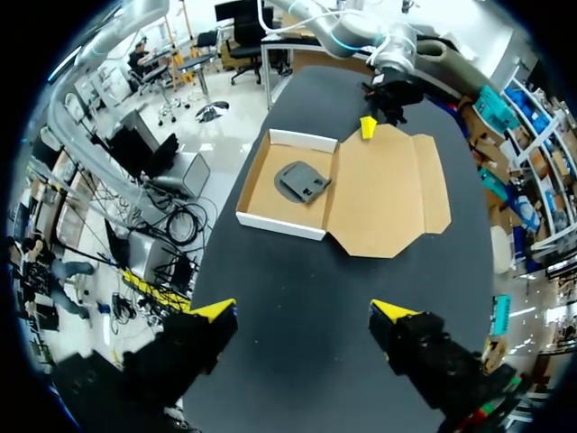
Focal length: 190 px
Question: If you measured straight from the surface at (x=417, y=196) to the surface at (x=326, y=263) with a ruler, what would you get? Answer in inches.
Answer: about 7.1 inches

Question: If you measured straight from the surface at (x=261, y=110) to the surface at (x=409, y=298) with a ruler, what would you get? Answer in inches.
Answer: about 71.4 inches

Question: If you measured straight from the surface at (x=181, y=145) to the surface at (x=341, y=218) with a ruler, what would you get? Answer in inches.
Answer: about 69.3 inches

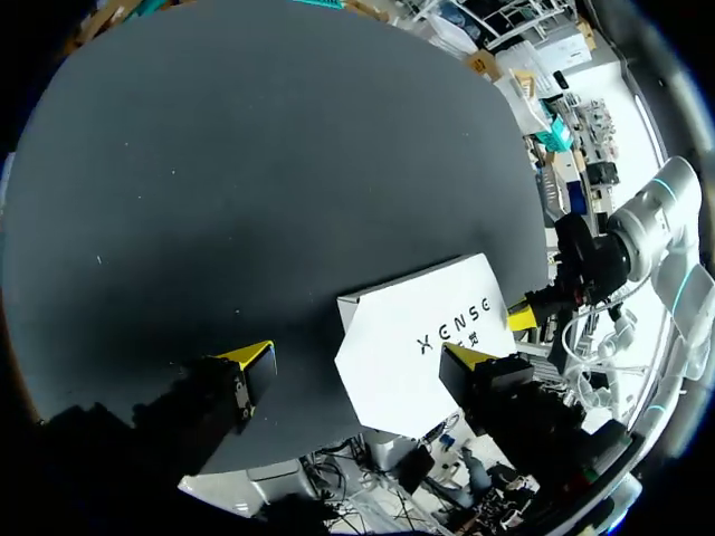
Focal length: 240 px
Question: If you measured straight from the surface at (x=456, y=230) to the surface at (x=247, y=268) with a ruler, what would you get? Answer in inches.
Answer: about 10.5 inches

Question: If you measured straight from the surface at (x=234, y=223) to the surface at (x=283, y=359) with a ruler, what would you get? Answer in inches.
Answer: about 5.1 inches

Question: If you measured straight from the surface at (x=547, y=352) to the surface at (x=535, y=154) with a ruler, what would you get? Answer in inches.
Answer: about 47.0 inches

